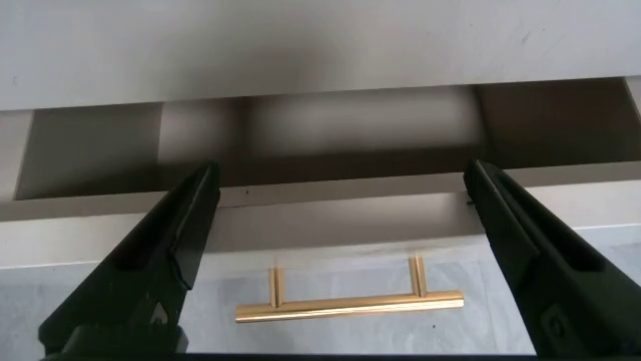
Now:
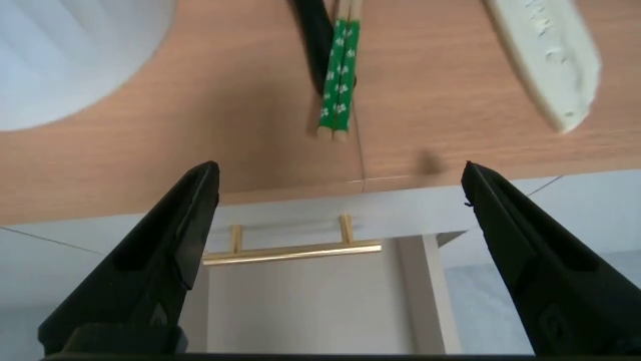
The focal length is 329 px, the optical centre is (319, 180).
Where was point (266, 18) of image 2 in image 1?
out of view
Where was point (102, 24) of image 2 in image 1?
out of view
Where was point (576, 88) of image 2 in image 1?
out of view
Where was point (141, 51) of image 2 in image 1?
out of view
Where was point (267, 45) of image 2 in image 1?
out of view
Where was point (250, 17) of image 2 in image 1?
out of view
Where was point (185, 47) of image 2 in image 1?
out of view
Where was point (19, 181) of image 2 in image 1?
out of view
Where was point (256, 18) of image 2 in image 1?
out of view
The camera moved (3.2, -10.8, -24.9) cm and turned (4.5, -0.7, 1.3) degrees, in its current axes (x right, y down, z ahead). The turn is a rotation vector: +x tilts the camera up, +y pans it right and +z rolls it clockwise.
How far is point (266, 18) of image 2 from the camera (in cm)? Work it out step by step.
In image 1: out of view, so can't triangulate
Estimated depth ≈ 19.2 cm
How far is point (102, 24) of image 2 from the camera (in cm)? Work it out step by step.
In image 1: out of view, so can't triangulate
Estimated depth ≈ 15.6 cm
